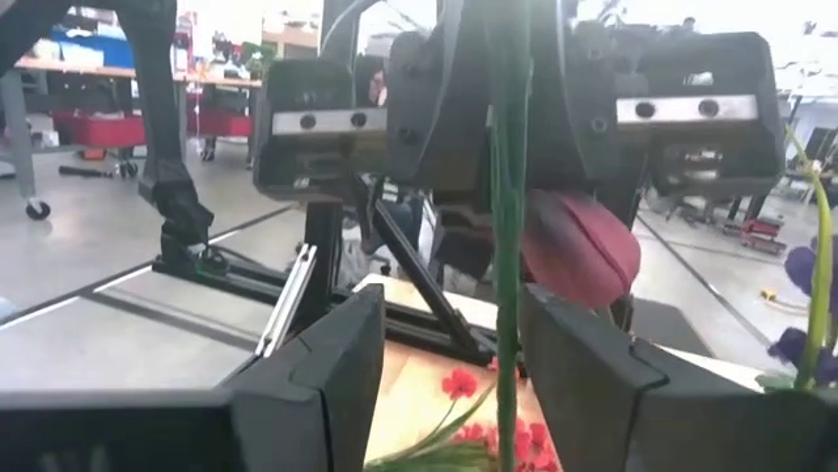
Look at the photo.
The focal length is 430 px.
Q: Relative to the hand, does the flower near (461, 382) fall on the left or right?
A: Right
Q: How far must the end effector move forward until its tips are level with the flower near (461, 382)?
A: Around 26.1 cm
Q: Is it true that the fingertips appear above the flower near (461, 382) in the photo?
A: Yes
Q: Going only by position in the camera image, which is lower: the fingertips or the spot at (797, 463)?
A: The spot at (797, 463)
